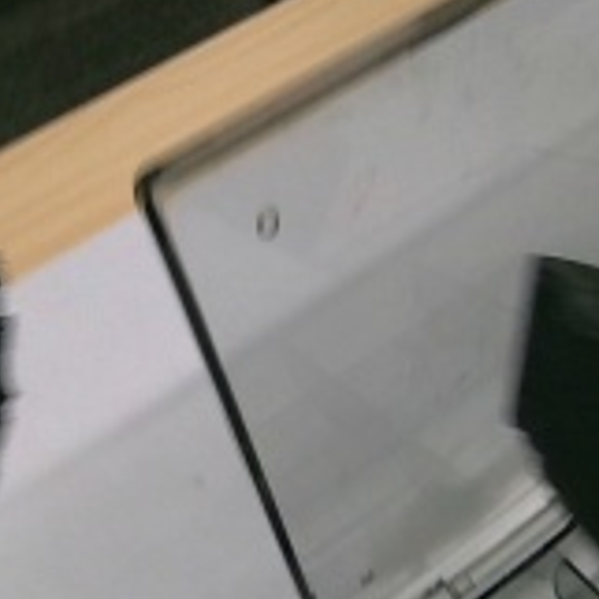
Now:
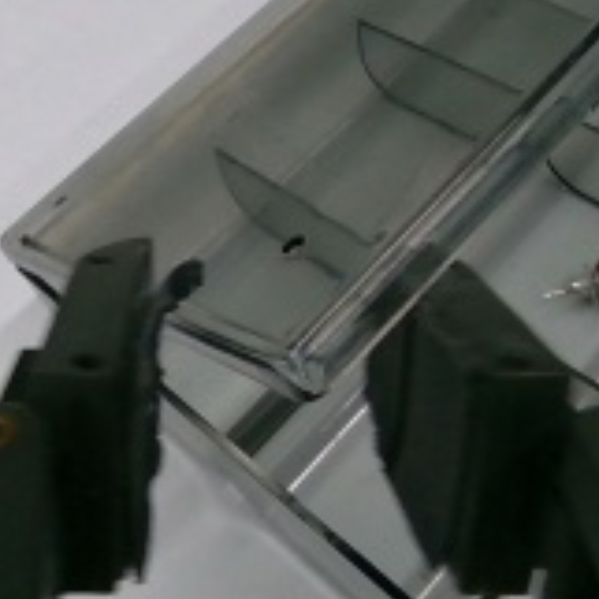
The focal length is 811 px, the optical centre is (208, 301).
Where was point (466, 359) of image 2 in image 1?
on the gripper
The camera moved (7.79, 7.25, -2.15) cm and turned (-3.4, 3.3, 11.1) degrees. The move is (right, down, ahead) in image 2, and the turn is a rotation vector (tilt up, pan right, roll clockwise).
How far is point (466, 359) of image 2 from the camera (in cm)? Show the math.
In image 1: it moves with the camera, so can't triangulate
Depth by eye ≈ 7.9 cm
